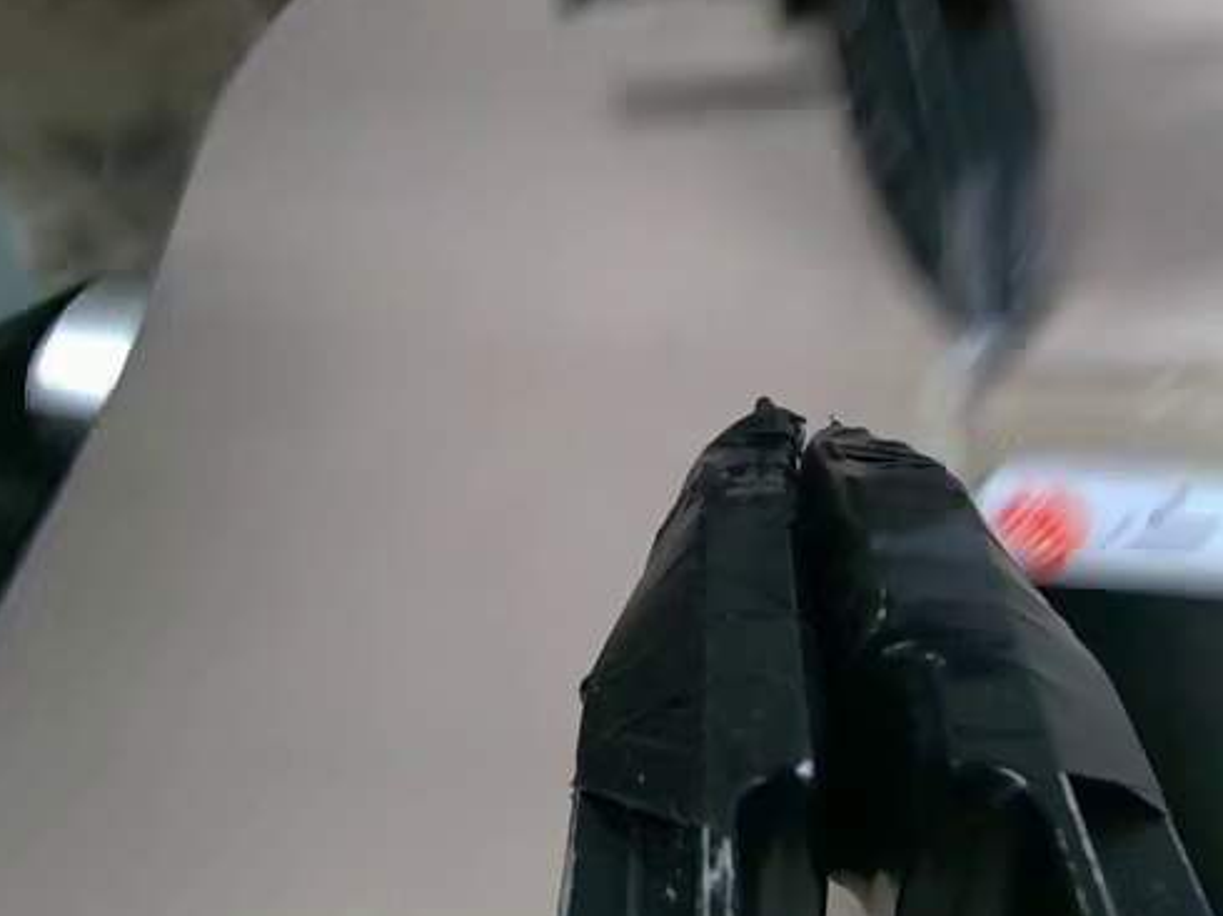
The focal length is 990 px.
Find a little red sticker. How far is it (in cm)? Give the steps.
Position in the image: (1042, 525)
Opposite edges: (1012, 494), (1072, 554)
Apparent span = sqrt((1072 - 1012)**2 + (554 - 494)**2) = 85 px
Actual span ~ 1.2 cm
Distance = focal length * actual span / apparent span = 990 * 1.2 / 85 = 14.0 cm
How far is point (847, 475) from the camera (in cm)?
7.7
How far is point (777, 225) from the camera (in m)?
0.18
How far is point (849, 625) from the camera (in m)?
0.06
